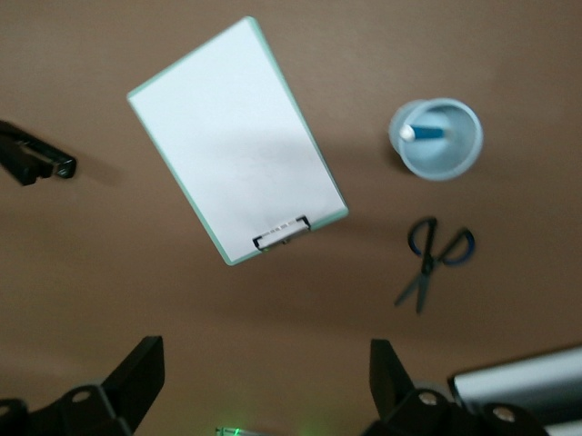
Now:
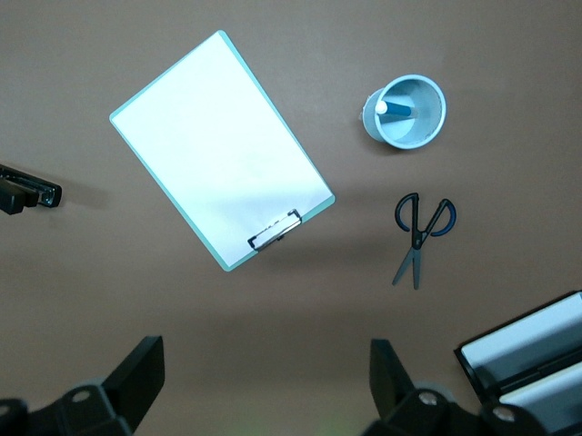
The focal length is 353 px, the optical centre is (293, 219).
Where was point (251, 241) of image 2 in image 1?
[256, 240]
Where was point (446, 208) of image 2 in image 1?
[463, 237]
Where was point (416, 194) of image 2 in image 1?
[434, 219]
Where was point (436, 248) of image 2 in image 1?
[447, 277]
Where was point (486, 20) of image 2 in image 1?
[552, 37]
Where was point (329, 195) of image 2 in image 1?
[342, 207]
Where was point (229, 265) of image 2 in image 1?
[232, 260]
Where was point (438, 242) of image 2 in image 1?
[450, 270]
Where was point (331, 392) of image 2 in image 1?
[316, 395]
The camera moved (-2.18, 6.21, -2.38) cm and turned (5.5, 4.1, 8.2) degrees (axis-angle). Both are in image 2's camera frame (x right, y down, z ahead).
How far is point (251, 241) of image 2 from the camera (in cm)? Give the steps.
Same point in image 1: (256, 240)
Lens distortion: small
Corrected for the turn = (256, 240) rotated by (-5.5, -4.1, -8.2) degrees = (236, 282)
Disparity in y = 282 − 241 = 41 px
Pixels from centre = 282 − 219 = 63 px
Depth = (focal length × move down − pixels from centre × move ahead) ÷ disparity = (353 × 6.21 − 63 × (-2.38)) ÷ 41 = (2192.13 − (-149.94)) ÷ 41 = 2342.07 ÷ 41 = 57.1 cm
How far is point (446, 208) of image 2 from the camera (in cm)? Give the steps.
Same point in image 1: (463, 237)
Lens distortion: small
Corrected for the turn = (463, 237) rotated by (-5.5, -4.1, -8.2) degrees = (437, 248)
Disparity in y = 248 − 208 = 40 px
Pixels from centre = 248 − 219 = 29 px
Depth = (focal length × move down − pixels from centre × move ahead) ÷ disparity = (353 × 6.21 − 29 × (-2.38)) ÷ 40 = (2192.13 − (-69.02)) ÷ 40 = 2261.15 ÷ 40 = 56.5 cm
